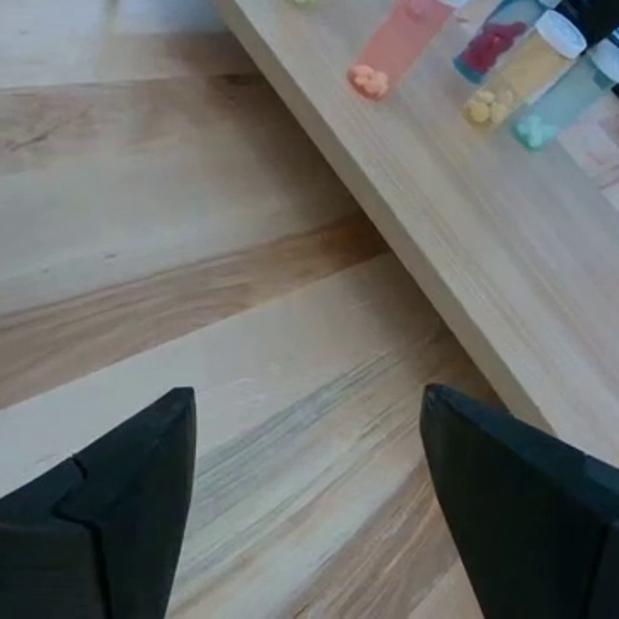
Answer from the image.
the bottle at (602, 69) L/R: Right
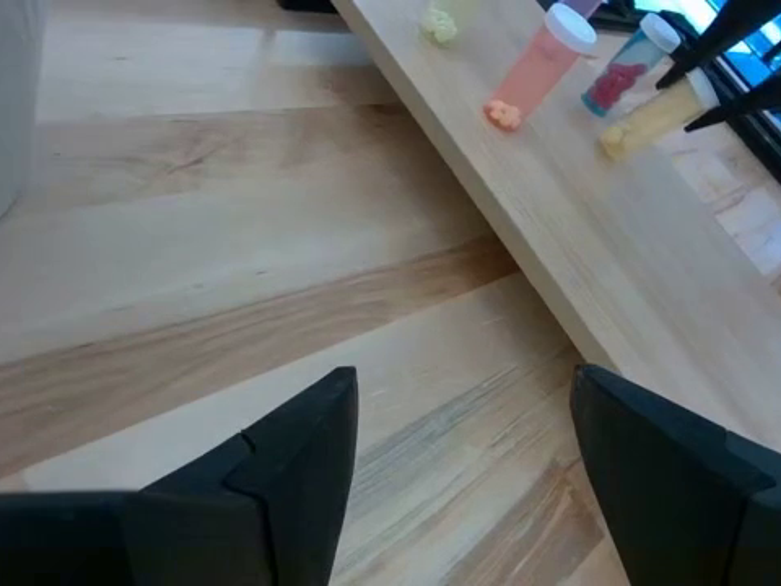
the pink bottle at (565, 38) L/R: Right
